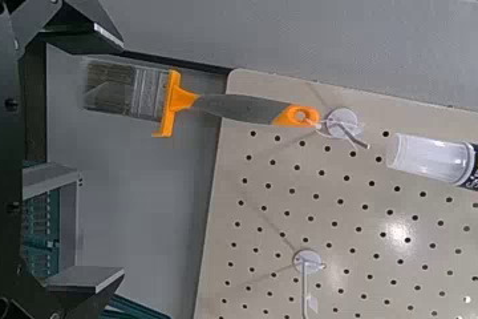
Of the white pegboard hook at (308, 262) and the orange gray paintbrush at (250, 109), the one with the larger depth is the white pegboard hook.
